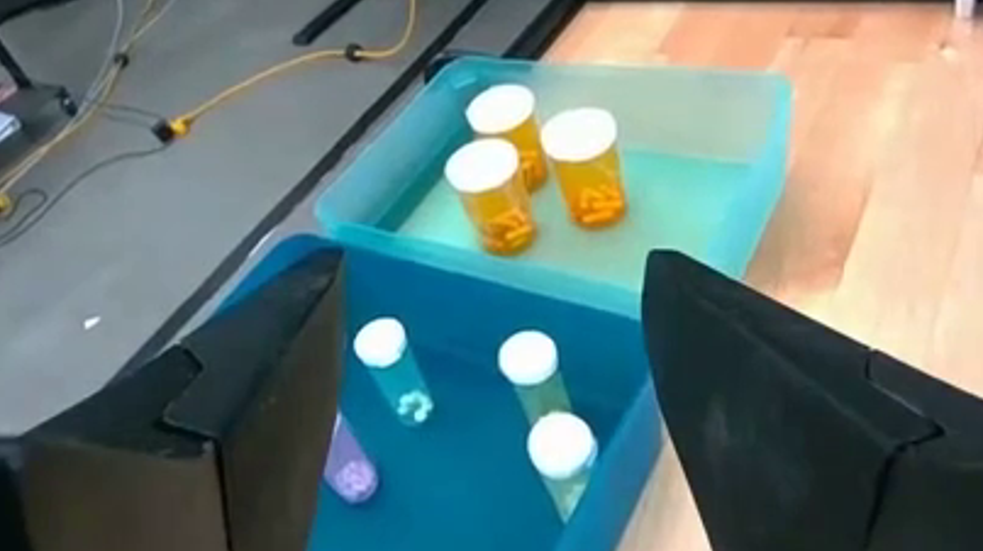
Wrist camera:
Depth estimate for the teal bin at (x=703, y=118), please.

0.510 m

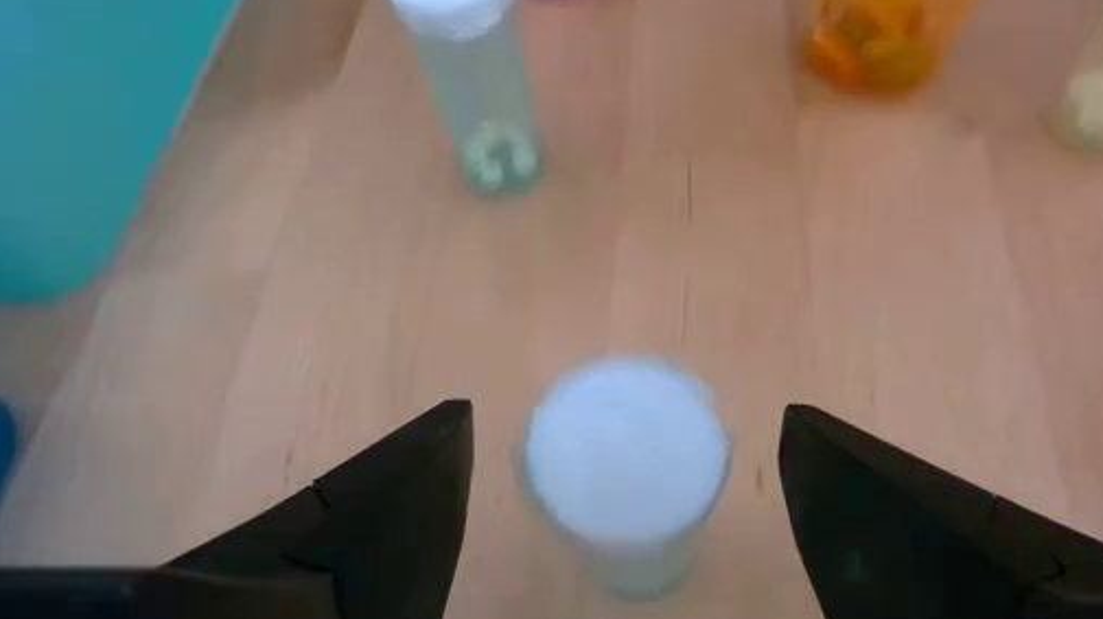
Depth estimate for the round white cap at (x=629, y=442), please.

0.093 m

